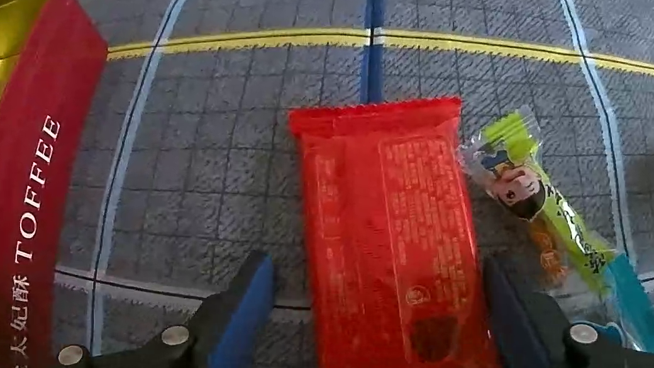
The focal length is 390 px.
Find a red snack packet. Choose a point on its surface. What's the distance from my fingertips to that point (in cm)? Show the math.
Where the fingertips would meet: pixel (379, 258), depth ≈ 13.1 cm
Red snack packet: pixel (407, 353), depth ≈ 10.2 cm
Forward = object depth − fingertip depth = 10.2 − 13.1 = -2.9 cm
Right of the fingertips ≈ 0.8 cm
Down from the fingertips ≈ 2.2 cm
Straight-line distance = √(forward² + right² + down²) = √((-2.9)² + 0.8² + 2.2²) = 3.7 cm
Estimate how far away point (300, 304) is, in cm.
11.7
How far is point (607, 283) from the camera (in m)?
0.11
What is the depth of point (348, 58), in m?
0.16
